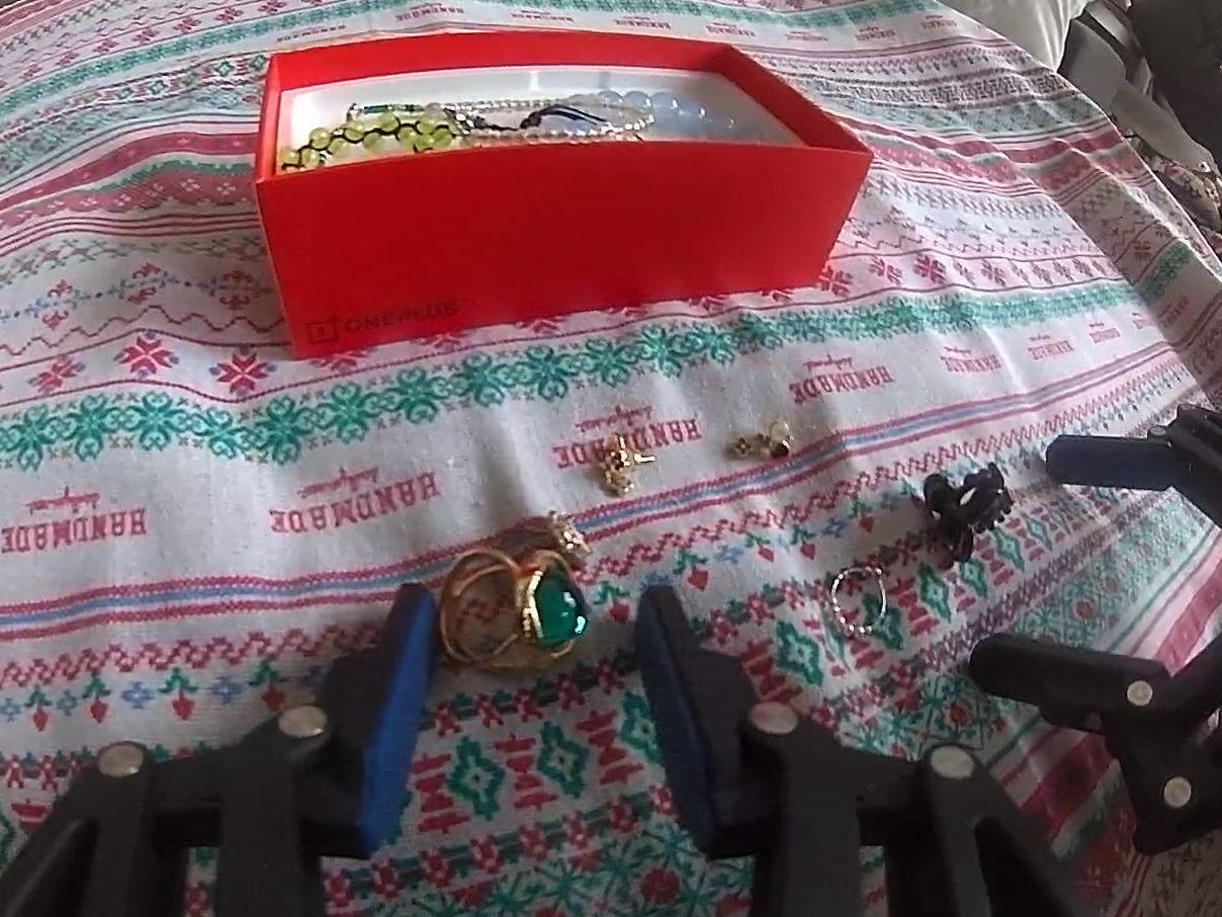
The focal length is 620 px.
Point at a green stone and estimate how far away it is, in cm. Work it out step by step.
Pixel: (561, 612)
Edge pixels: (559, 570), (562, 644)
Apparent size = √((562 - 559)² + (644 - 570)²) = 74 px
True size ≈ 1.4 cm
Distance = focal length · true size / apparent size = 620 · 1.4 / 74 = 11.7 cm
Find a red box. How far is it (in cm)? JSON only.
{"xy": [399, 247], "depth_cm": 14.1}
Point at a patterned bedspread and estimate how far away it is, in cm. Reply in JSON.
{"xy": [62, 507], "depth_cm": 11.1}
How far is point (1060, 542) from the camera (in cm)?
13.8
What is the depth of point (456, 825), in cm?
9.5
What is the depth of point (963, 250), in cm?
23.2
